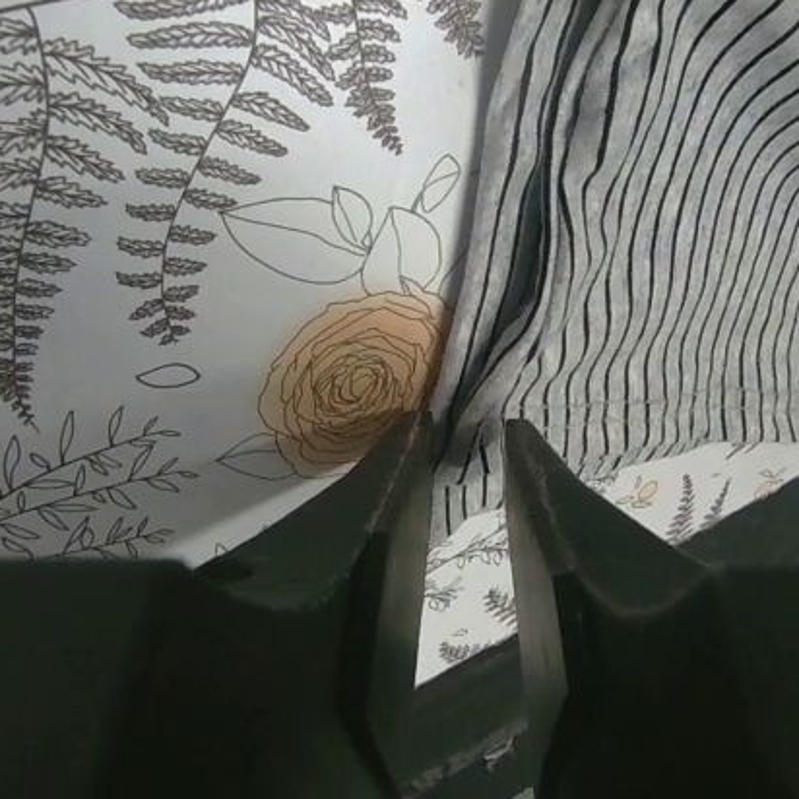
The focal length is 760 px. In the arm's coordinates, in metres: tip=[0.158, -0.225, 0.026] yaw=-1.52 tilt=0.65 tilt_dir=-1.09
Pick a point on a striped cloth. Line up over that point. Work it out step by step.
Striped cloth: pixel (784, 80)
Going straight down, the gripper lands at: (455, 421)
Offset right in the image: about 0.063 m
Offset up in the image: about 0.060 m
Image right, in the arm's axes = (cos(yaw), sin(yaw)) = (cos(-1.52), sin(-1.52)) = (0.051, -0.999)
Image up, in the arm's axes = (-sin(yaw), cos(yaw)) = (0.999, 0.051)
Move = offset right * image right + offset up * image up = 0.063 * (0.051, -0.999) + 0.060 * (0.999, 0.051) = (0.063, -0.060) m
Target = tip + move = (0.158, -0.225) + (0.063, -0.060) = (0.221, -0.285) m
Distance to move = sqrt(0.063^2 + (-0.060)^2) = 0.087 m
Lined up to begin with (within 0.02 m)? 0.087 >= 0.02, so no
